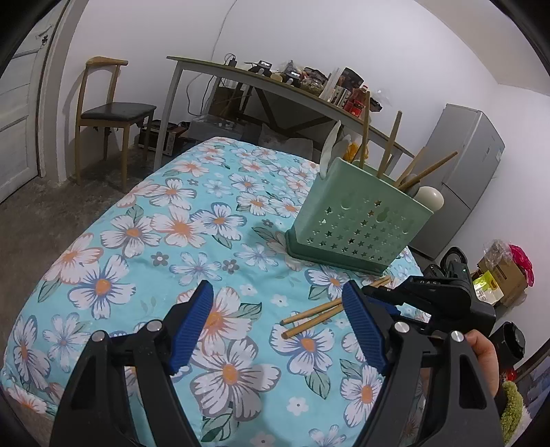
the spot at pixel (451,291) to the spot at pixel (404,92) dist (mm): 2359
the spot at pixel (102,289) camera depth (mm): 133
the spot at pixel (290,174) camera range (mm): 500
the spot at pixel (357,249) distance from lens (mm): 286
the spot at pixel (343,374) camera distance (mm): 162
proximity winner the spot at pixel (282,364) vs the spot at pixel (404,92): spot at pixel (282,364)
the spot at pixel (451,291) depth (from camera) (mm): 155
